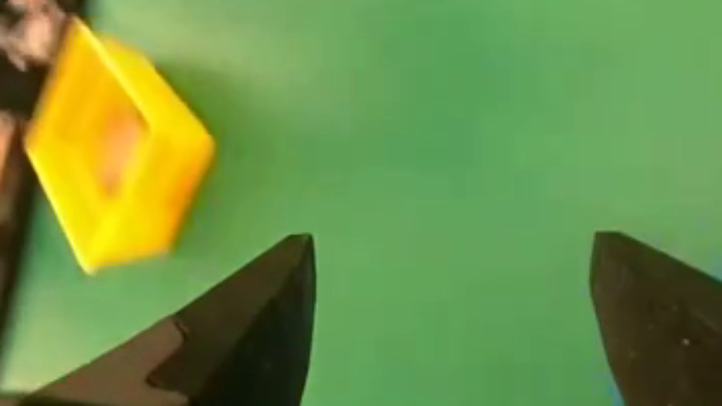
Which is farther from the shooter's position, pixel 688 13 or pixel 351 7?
pixel 351 7

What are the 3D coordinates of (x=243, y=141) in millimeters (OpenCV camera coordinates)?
(-76, -40, 428)

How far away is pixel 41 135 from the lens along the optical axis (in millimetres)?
482

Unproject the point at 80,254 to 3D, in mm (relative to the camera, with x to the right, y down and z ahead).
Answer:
(-175, 31, 419)

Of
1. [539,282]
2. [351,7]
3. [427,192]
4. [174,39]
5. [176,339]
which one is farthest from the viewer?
[174,39]

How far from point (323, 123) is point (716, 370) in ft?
1.041

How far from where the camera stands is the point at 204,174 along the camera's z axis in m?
0.452

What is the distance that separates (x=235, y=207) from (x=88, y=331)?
0.206m

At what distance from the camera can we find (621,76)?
0.835ft

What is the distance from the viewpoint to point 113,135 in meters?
0.479

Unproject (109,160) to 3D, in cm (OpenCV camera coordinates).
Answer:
(-17.9, -3.1, 47.3)

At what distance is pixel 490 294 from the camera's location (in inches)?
11.39

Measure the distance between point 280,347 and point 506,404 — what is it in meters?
0.218

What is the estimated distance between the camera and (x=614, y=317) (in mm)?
95

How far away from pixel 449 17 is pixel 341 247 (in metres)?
0.134

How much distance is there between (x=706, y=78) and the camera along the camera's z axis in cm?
23.1

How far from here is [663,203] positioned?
23.9 cm

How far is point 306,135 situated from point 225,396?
324mm

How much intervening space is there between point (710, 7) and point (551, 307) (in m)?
0.131

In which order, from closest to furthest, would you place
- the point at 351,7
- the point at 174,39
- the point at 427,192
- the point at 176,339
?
the point at 176,339 < the point at 427,192 < the point at 351,7 < the point at 174,39

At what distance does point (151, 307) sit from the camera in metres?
0.482

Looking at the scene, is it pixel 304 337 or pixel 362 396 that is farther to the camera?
pixel 362 396

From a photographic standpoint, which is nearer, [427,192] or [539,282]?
[539,282]
